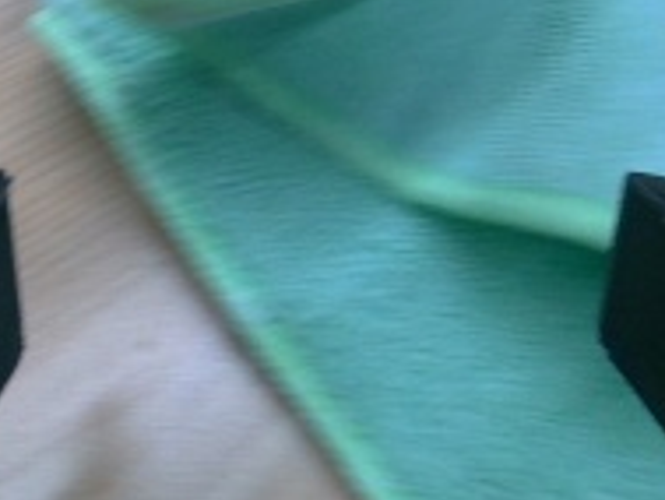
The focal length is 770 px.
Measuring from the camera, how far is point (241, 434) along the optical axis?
0.440 feet

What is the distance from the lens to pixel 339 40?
0.16m

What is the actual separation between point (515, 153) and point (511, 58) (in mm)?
23

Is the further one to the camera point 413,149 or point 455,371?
point 413,149

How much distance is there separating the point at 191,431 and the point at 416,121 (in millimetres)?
74

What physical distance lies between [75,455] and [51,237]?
43 millimetres

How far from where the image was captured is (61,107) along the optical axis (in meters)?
0.16

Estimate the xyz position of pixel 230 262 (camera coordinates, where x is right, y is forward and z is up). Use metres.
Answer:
(-0.019, 0.140, -0.002)

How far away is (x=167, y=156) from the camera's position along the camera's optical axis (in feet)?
0.49

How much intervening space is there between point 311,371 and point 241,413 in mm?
15

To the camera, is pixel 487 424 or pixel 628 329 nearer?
pixel 628 329

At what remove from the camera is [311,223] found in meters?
0.15

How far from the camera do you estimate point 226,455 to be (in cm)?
13.2

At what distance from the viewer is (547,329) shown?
5.45 inches

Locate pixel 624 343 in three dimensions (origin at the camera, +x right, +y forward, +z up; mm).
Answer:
(37, 101, -12)

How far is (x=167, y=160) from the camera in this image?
0.15 metres

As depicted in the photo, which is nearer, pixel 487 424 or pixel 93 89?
pixel 487 424

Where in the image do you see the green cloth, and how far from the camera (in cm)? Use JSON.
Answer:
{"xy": [434, 209], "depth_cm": 14.9}
